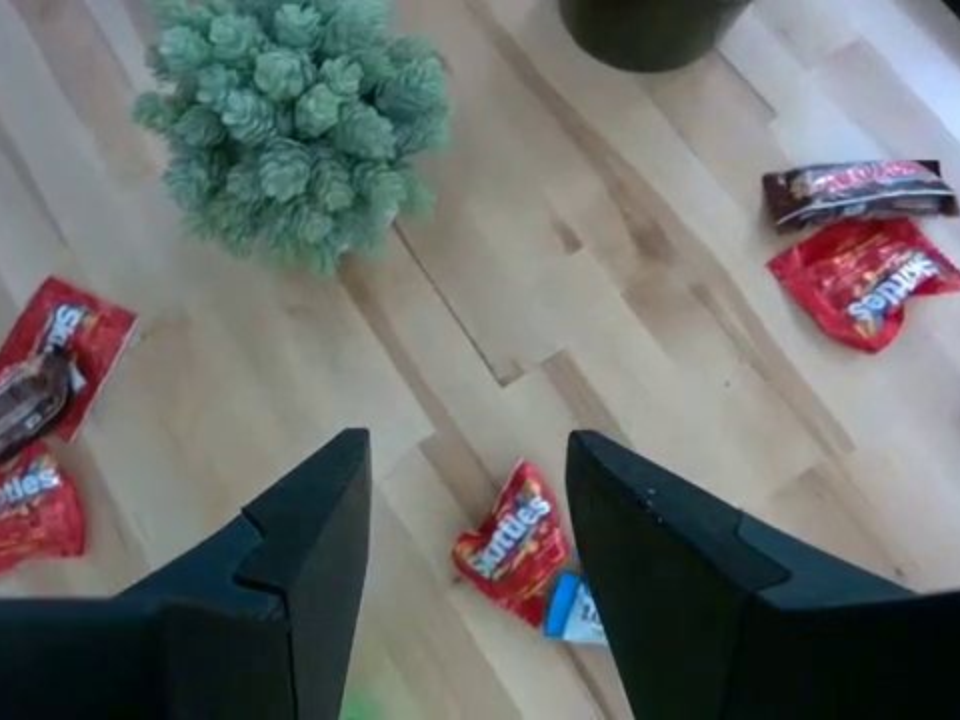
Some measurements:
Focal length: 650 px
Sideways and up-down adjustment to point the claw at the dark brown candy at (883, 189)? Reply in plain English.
About 23.8 cm to the right and 1.7 cm up.
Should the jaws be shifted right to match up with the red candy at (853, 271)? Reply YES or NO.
YES
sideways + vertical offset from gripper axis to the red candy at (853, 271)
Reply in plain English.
In the gripper's frame, pointing the fingers straight at the red candy at (853, 271) calls for a shift of 22.7 cm to the right and 2.6 cm down.
